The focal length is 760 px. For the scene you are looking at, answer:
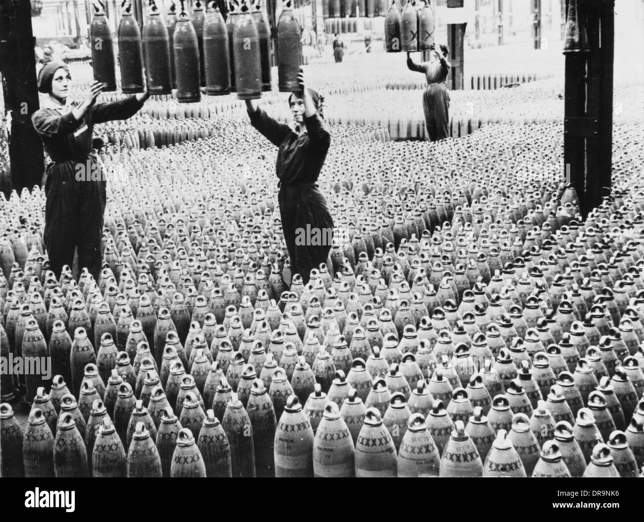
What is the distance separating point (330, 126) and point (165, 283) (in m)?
7.57

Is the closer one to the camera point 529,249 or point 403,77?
point 529,249

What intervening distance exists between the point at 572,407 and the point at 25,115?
5.92m

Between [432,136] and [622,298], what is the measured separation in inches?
305

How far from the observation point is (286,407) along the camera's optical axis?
90.3 inches

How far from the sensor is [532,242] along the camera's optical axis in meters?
4.46

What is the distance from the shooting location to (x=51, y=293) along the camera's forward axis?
3.72m

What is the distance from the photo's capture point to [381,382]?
238 cm

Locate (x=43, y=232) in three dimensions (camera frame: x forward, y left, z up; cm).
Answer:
(484, 177, 18)

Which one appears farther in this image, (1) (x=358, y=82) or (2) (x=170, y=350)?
(1) (x=358, y=82)

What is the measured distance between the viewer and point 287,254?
15.6 feet

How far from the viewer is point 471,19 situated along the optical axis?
55.7 feet

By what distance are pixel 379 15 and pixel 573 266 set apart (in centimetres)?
244

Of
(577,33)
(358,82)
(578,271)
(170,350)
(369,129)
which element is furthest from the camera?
(358,82)

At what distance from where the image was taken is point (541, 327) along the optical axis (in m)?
2.87

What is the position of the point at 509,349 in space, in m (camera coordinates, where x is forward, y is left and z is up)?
(2.70, -0.67, -0.32)

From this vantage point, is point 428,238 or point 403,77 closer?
point 428,238

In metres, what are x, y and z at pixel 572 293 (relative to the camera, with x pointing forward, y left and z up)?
(3.42, -1.13, -0.15)

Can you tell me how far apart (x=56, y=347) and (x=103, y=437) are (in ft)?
3.80

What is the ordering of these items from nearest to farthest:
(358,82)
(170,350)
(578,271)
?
(170,350) < (578,271) < (358,82)

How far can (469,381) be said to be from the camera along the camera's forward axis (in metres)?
2.49

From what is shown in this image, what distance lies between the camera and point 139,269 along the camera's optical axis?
4.17 metres

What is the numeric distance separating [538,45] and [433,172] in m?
16.8
